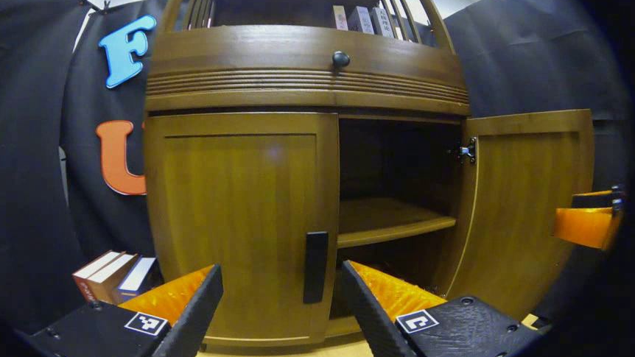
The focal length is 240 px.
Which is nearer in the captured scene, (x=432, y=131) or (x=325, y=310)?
(x=325, y=310)

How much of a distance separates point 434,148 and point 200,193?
46.4 cm

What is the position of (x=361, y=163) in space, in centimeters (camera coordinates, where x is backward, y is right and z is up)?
(-69.8, 13.3, 5.1)

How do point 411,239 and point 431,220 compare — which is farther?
point 411,239

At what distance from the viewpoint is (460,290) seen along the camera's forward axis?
1.204ft

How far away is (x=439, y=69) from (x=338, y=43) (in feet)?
0.64

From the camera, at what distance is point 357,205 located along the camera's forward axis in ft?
1.84

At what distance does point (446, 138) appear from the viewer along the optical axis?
1.402 feet

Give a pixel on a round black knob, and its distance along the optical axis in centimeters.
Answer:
(340,59), 28.4 centimeters

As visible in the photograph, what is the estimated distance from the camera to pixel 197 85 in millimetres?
256

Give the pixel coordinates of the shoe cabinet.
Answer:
(303, 191)

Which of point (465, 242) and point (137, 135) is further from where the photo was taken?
point (137, 135)

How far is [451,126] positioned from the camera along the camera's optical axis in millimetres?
407

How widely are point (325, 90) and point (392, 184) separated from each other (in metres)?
0.45

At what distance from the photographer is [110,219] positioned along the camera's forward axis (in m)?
0.57

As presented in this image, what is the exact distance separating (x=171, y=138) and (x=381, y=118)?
297mm

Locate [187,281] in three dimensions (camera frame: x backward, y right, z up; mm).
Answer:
(-112, -74, -71)

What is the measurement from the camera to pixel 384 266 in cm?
68.5

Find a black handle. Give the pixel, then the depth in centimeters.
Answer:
(314, 267), 31.7 centimeters

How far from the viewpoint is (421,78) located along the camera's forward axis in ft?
1.09
